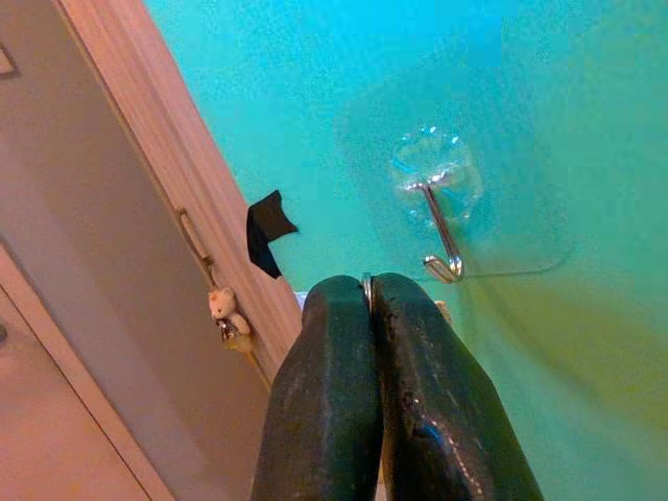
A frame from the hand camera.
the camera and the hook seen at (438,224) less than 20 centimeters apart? Yes.
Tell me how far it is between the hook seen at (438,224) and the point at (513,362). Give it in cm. 4.7 centimeters.
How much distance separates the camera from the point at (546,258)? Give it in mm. 101 millimeters.
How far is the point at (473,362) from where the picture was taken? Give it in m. 0.067 meters.
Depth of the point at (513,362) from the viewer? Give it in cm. 12.3 centimeters.
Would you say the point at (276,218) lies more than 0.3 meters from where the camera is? No.
